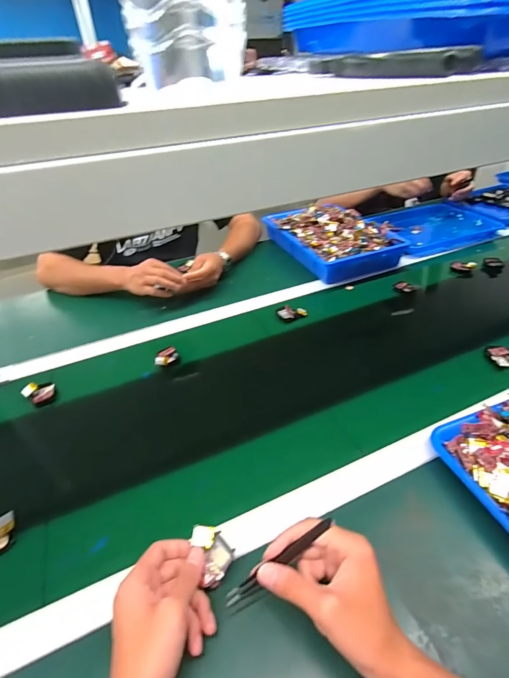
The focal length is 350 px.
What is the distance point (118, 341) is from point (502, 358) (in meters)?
0.696

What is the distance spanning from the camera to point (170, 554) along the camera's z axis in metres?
0.356

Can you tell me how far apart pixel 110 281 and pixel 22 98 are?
67.6cm

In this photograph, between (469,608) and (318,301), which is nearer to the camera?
(469,608)

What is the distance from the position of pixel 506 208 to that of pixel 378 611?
1249 mm

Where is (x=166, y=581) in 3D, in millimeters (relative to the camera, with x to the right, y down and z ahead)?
(-87, 239, 345)

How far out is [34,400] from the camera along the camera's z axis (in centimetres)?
57.7

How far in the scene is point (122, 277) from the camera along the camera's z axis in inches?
30.89

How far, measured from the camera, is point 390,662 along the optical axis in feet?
0.866

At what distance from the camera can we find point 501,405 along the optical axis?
47.9 cm

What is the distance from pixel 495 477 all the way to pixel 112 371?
597 millimetres

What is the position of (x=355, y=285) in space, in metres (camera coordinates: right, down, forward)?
(0.239, -0.127, 0.824)

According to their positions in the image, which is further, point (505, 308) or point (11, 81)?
point (505, 308)

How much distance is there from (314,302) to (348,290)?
0.102m

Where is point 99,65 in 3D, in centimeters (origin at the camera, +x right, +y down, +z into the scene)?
(-7.2, -12.6, 16.1)

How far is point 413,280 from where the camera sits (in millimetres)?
801

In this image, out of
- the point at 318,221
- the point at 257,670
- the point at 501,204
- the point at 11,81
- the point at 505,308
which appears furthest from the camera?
the point at 505,308

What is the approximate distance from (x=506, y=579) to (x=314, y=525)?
215 mm

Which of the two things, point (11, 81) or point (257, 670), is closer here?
point (11, 81)

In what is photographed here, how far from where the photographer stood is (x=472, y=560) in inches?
14.67

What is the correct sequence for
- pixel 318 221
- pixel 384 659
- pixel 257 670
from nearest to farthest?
pixel 384 659 → pixel 257 670 → pixel 318 221

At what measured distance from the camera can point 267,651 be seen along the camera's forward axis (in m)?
0.329

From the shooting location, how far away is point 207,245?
3.630 feet
